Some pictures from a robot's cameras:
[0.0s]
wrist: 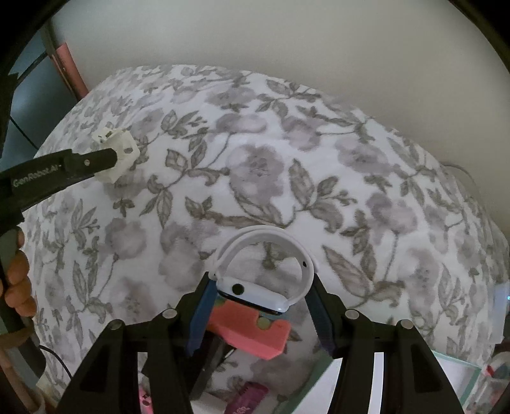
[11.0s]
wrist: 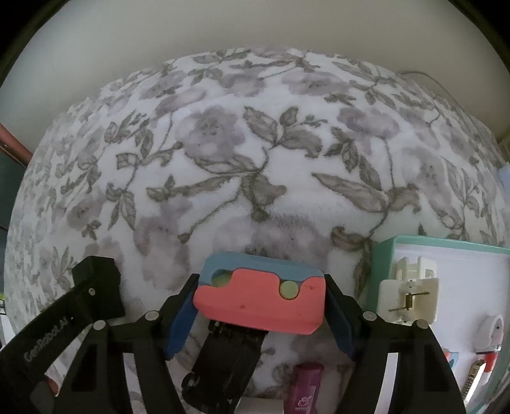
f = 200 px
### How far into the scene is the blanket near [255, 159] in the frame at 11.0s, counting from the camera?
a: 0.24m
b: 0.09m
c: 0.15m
c

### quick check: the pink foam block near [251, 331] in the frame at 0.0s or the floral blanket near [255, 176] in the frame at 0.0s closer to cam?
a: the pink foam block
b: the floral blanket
a

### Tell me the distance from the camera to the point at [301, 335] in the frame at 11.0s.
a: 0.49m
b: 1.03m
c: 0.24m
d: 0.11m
d

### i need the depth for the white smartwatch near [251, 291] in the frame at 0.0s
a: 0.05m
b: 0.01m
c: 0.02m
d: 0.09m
d

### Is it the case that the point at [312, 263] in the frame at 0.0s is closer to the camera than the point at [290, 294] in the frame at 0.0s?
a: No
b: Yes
b

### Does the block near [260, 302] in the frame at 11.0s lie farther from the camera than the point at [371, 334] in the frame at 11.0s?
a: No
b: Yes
b

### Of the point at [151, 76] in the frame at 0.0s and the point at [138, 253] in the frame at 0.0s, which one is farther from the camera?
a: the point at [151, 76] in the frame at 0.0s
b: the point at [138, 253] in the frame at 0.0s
a

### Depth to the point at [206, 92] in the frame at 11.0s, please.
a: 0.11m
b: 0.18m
b

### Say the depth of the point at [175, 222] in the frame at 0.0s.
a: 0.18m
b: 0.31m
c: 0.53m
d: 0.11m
a

